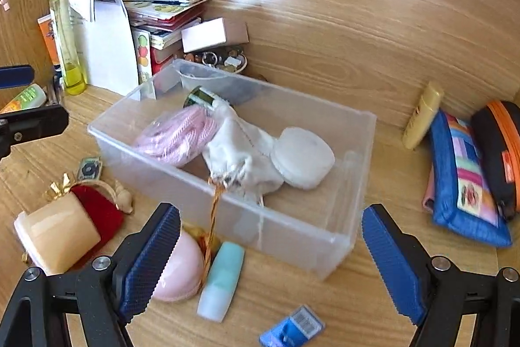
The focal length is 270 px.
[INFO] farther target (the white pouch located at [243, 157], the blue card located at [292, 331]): The white pouch.
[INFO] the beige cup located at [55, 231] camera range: 15.6 cm.
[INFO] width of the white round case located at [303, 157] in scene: 6.4 cm.
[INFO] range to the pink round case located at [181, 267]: 17.5 cm.
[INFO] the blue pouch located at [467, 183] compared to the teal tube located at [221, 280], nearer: The teal tube.
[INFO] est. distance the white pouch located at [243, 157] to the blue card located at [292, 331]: 15.2 cm.
